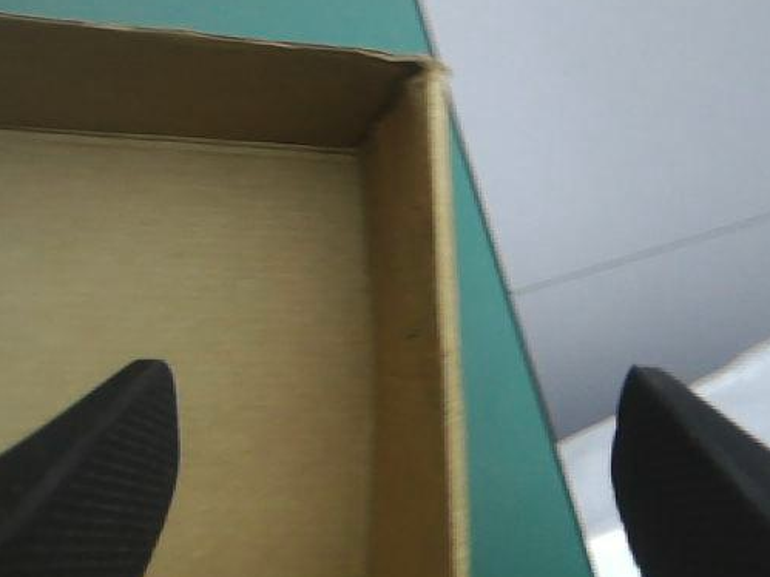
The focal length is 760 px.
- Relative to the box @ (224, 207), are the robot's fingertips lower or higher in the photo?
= lower
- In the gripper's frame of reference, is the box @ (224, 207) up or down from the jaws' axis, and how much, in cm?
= down by 3
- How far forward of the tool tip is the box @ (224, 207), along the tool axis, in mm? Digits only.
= 190
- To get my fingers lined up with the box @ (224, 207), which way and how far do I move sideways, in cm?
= left by 7
